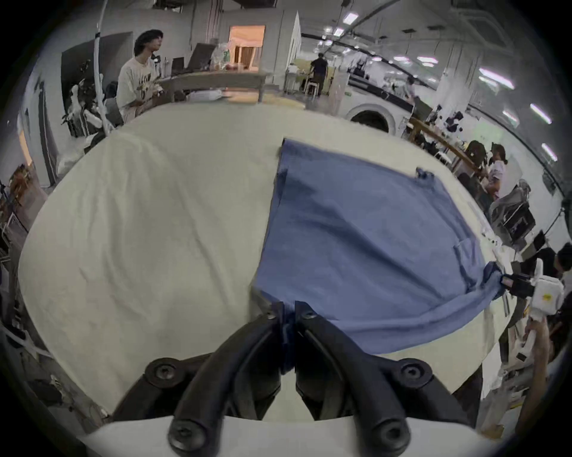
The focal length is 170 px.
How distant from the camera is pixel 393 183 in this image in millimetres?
350

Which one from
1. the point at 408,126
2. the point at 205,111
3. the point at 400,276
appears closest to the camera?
the point at 400,276

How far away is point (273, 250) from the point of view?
21.2 centimetres

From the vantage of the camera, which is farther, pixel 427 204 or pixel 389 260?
pixel 427 204

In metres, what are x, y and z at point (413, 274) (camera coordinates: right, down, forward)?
(0.184, 0.066, 0.194)

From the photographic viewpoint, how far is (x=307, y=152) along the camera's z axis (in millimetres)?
359

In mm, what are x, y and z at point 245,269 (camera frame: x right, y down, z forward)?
(-48, 47, 192)

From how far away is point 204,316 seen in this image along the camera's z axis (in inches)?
5.95

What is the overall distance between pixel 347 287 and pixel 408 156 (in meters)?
0.760

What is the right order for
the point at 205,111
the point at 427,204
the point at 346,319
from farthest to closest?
1. the point at 205,111
2. the point at 427,204
3. the point at 346,319

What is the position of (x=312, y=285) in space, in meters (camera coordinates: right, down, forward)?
(0.027, 0.060, 0.172)

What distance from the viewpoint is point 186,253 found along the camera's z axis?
0.619 feet

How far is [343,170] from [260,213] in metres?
0.210

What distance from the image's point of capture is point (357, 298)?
0.171 metres

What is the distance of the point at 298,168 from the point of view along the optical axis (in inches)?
12.43

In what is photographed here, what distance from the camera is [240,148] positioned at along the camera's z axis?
352 mm

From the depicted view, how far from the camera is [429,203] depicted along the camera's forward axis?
351 mm

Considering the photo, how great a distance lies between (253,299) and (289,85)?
6323 mm

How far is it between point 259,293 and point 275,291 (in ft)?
0.061

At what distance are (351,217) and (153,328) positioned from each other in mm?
308

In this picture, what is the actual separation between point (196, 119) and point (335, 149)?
48.5cm

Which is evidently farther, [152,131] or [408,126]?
[408,126]

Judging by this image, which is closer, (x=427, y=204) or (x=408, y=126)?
(x=427, y=204)
